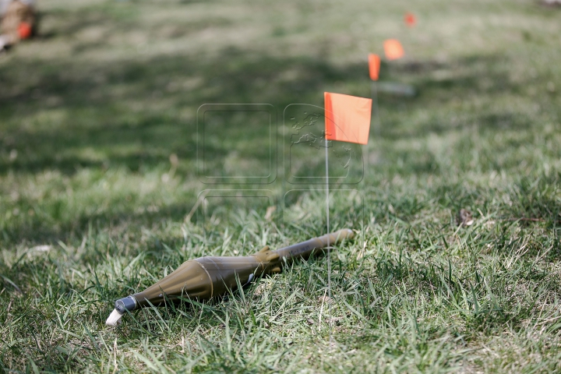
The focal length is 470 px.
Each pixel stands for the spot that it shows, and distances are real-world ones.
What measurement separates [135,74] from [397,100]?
508 centimetres

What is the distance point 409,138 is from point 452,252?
3.19 meters

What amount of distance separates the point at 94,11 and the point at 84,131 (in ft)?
31.1

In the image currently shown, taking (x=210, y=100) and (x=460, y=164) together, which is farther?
(x=210, y=100)

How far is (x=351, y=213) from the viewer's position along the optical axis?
2.62 meters

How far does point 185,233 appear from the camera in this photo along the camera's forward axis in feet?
8.36

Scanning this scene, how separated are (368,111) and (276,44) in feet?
30.1

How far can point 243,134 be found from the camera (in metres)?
6.05

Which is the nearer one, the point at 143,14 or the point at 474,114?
the point at 474,114

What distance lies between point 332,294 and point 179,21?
12.3m

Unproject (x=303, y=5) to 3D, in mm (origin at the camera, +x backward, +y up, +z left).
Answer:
(-14547, 5634, -715)

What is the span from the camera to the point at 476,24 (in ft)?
35.2

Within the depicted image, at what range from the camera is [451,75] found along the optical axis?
8.02 metres

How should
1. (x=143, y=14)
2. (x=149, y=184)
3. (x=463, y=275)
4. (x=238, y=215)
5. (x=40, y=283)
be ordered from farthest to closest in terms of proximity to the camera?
(x=143, y=14) > (x=149, y=184) > (x=238, y=215) > (x=40, y=283) > (x=463, y=275)

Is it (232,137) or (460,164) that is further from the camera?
(232,137)

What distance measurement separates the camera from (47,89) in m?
8.64

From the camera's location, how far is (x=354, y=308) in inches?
71.5

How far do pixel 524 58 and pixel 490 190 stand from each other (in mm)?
6894

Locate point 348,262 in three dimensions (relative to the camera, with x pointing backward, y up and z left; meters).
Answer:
(-2.15, -0.35, -0.31)

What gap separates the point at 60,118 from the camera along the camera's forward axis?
7035mm

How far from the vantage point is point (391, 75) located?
8.29 m

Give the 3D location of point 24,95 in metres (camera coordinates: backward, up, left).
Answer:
(-8.48, 1.66, 4.64)

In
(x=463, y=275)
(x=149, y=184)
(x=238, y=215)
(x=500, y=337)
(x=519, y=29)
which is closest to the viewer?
(x=500, y=337)
